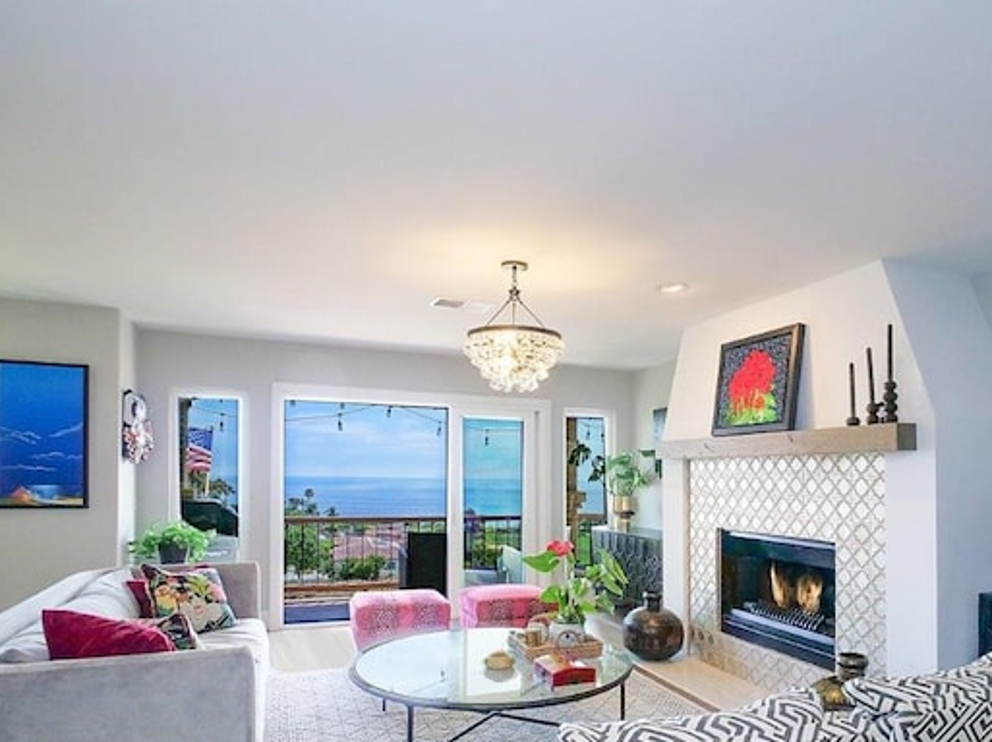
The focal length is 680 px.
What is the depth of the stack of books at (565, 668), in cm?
309.4
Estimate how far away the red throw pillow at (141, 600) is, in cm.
347.3
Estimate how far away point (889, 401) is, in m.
3.479
